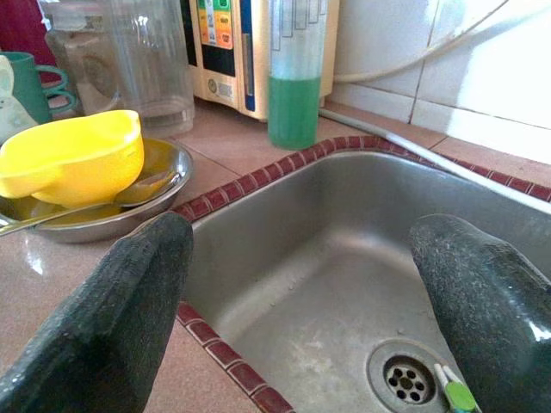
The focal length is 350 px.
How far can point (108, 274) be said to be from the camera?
6.4 centimetres

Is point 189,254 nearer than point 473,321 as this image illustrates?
No

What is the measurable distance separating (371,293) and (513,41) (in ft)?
1.033

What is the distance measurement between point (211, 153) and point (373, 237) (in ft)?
0.772

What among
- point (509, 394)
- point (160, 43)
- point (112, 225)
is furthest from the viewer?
point (160, 43)

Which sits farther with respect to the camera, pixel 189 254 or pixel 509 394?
pixel 189 254

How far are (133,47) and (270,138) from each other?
0.183 meters

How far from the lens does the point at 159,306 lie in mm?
75

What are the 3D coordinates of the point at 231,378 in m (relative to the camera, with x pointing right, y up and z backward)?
(-0.023, -0.090, -0.177)

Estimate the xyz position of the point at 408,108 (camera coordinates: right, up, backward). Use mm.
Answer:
(180, 127, -464)

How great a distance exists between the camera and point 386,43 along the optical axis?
451mm

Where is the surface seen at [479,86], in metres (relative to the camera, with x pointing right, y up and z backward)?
(0.237, 0.135, -0.397)

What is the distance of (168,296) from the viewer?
0.263 ft

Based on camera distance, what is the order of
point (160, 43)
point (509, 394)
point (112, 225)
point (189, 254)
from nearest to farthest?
point (509, 394), point (189, 254), point (112, 225), point (160, 43)

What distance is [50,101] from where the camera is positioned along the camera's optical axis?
1.354 feet

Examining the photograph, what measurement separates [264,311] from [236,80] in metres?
0.278

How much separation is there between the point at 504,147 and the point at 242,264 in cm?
33.2

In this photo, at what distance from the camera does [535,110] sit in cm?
36.9

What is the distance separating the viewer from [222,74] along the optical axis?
43.5cm

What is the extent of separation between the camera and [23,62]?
1.210 ft

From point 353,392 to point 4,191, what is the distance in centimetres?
34.0

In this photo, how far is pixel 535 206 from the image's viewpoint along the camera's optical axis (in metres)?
0.321

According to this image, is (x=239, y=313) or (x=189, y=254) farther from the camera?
(x=239, y=313)
